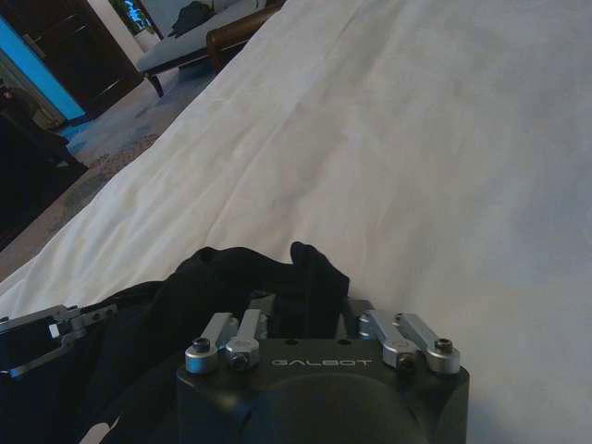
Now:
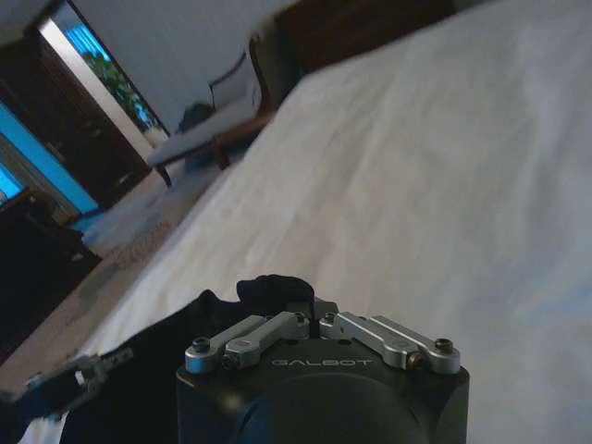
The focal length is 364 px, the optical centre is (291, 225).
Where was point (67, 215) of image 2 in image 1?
[52, 119]
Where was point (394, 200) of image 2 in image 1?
[428, 86]
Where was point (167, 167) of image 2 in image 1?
[160, 76]
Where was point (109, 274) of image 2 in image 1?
[95, 184]
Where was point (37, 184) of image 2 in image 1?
[16, 82]
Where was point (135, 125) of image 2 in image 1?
[125, 25]
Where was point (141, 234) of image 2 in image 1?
[129, 145]
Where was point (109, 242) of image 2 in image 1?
[96, 152]
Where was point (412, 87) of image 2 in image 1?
out of view
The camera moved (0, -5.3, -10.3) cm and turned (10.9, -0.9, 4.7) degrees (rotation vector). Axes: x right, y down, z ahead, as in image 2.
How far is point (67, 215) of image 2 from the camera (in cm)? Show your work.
In image 1: (52, 119)
Lens distortion: small
Without the rotation = (52, 119) rotated by (-10.9, 0.9, -4.7) degrees = (62, 210)
Shift in x = 62 - 67 = -5 px, too small to triangulate
Depth ≈ 454.2 cm
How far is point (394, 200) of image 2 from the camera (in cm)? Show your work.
In image 1: (428, 86)
Lens distortion: small
Without the rotation = (428, 86) rotated by (-10.9, 0.9, -4.7) degrees = (418, 150)
Shift in y = 150 - 200 = -50 px
Pixels from centre = 150 - 225 = -75 px
Depth = (focal length * move down - pixels from centre * move ahead) / shift = (364 * (-5.3) - (-75) * (-10.3)) / (-50) = (-1929.2 - 772.5) / (-50) = -2701.7 / (-50) = 54.0 cm
